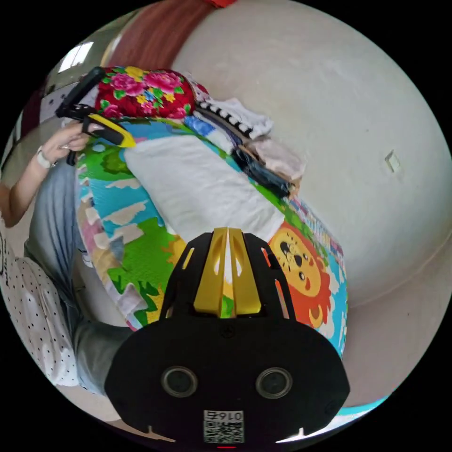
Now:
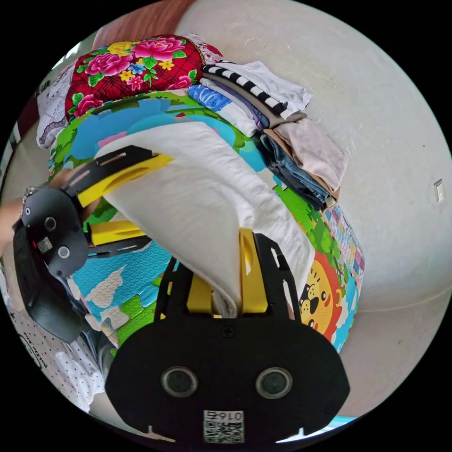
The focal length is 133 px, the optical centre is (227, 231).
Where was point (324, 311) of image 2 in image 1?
[311, 270]
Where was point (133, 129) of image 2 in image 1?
[150, 138]
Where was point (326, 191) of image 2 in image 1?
[286, 181]
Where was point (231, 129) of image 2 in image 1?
[216, 148]
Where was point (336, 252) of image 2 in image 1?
[309, 232]
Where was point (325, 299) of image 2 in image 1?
[307, 259]
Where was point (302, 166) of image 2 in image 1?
[265, 166]
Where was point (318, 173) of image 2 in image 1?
[278, 169]
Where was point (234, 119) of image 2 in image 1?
[218, 141]
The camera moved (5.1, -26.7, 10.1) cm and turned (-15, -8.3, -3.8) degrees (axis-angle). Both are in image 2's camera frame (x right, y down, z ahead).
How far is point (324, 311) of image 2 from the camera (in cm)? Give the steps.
In image 1: (311, 270)
Lens distortion: too large to triangulate
Depth ≈ 40.6 cm
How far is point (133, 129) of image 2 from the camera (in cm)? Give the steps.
In image 1: (150, 138)
Lens distortion: too large to triangulate
Depth ≈ 33.5 cm
